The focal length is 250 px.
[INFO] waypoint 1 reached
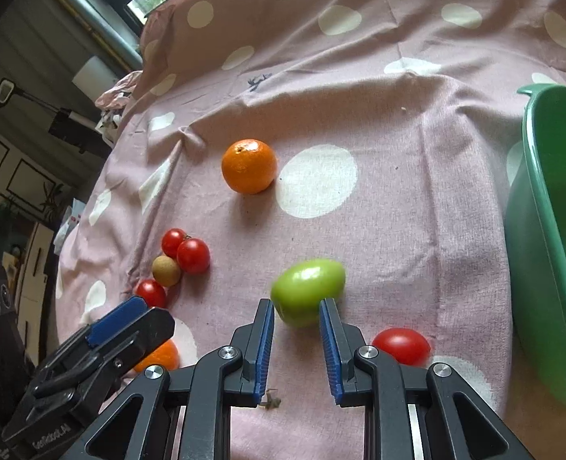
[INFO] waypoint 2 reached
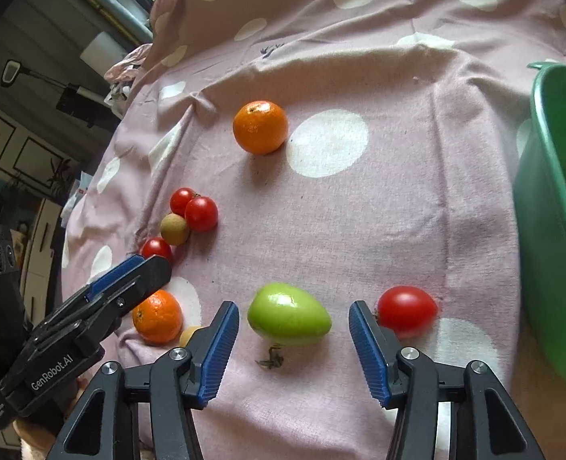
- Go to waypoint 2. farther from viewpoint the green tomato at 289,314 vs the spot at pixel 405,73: spot at pixel 405,73
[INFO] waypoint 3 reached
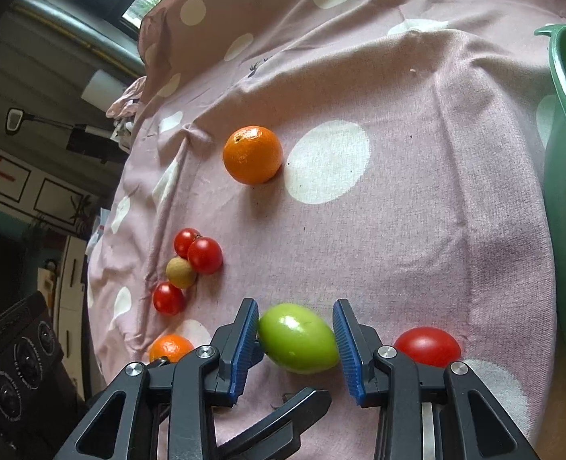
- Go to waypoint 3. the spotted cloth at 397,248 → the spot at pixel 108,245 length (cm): 45.5
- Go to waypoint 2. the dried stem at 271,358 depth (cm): 14.2
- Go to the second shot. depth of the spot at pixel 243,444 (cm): 10.8
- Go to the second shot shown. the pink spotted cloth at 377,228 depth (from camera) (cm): 14.3
